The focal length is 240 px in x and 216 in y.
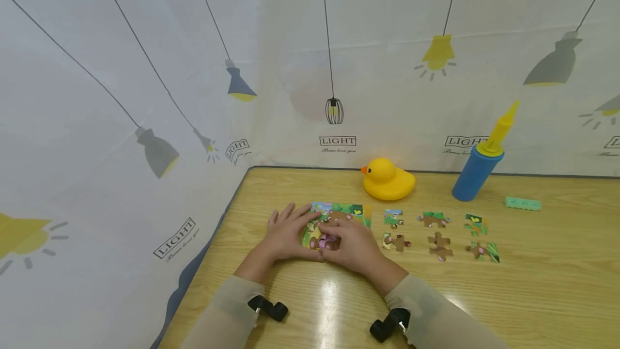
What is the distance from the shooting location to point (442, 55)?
0.422 m

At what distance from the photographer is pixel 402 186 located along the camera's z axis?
57.3cm

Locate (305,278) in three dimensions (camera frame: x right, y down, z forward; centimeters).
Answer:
(-0.8, 23.2, 49.1)

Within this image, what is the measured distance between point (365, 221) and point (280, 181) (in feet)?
0.895

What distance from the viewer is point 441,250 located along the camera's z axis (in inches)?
19.27

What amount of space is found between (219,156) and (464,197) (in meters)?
0.580

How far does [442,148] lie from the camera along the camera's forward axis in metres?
0.571

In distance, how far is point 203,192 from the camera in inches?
20.61

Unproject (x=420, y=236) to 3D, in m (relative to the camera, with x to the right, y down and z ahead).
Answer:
(0.237, 0.146, 0.517)

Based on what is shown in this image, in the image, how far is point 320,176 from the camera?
0.689 metres

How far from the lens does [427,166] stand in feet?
2.035

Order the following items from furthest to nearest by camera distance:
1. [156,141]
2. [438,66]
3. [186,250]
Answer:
1. [186,250]
2. [438,66]
3. [156,141]

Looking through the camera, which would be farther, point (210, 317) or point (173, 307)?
point (173, 307)

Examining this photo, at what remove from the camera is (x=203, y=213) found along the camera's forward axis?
53.4cm

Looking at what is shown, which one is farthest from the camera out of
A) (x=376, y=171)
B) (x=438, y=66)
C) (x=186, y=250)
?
(x=376, y=171)

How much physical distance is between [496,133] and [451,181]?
8.55 inches

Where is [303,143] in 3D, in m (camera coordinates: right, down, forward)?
(-0.014, -0.092, 0.642)

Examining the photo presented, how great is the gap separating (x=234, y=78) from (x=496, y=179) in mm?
655

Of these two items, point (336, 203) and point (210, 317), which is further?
point (336, 203)

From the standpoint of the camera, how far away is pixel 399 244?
511 millimetres

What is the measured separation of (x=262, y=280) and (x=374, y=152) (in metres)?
0.413

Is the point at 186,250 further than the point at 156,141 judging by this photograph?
Yes

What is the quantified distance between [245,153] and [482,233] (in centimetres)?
60.7
